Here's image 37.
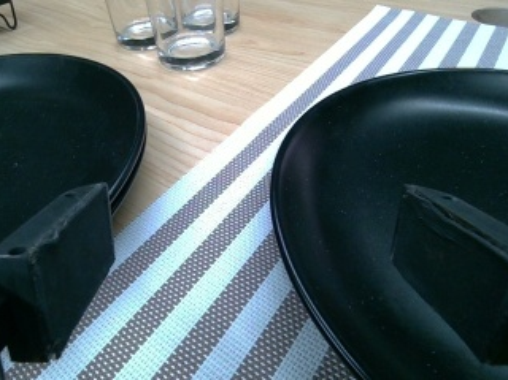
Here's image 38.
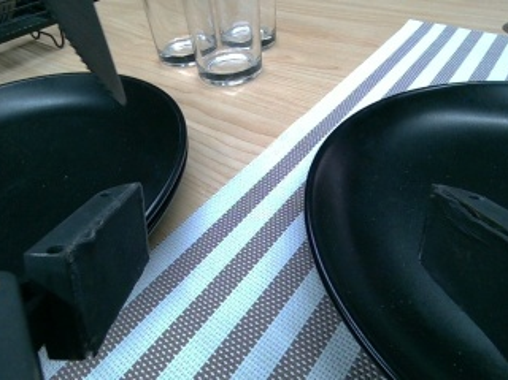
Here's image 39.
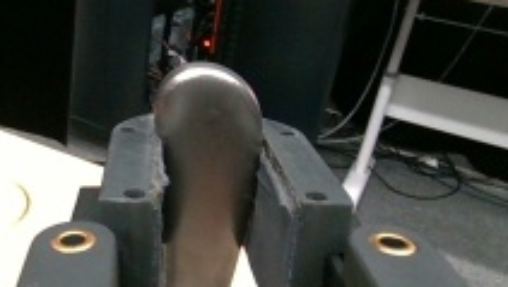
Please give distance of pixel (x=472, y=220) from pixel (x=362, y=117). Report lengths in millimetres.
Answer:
509
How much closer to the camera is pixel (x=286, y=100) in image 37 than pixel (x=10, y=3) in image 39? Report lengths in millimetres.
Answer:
1095
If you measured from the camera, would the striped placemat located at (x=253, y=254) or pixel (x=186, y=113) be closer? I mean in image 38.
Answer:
striped placemat located at (x=253, y=254)
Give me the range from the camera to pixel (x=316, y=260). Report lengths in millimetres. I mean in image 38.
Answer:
127
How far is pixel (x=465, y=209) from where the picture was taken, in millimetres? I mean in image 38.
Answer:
80
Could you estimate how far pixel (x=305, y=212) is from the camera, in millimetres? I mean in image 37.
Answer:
148
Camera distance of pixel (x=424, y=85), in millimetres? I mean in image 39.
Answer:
1732
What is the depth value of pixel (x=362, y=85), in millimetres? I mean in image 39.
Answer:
2005
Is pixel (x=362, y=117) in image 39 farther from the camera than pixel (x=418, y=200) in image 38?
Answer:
Yes.
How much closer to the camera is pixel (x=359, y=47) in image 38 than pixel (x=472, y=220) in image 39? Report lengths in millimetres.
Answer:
1463
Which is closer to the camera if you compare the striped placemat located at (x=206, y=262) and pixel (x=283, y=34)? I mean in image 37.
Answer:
striped placemat located at (x=206, y=262)
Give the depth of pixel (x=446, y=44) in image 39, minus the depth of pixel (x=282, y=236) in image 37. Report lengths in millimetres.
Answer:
1693
